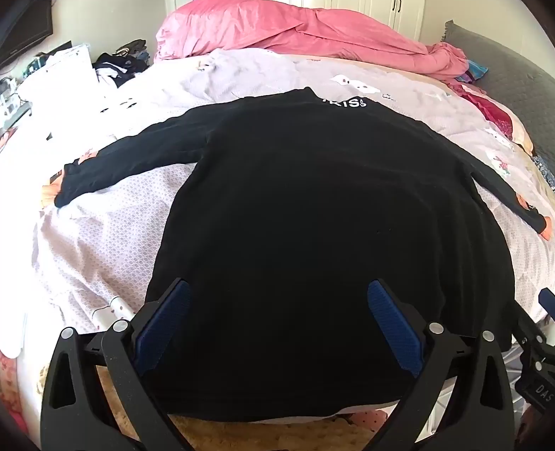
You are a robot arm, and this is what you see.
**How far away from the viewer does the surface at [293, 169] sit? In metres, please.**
About 0.226 metres from the camera.

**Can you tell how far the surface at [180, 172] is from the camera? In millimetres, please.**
I'd say 219 millimetres.

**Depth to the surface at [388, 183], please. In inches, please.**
8.8 inches.

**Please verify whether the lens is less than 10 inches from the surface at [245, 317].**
Yes

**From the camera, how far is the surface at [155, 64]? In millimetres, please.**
Somewhere near 775 millimetres.

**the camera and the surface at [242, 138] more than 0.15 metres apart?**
Yes

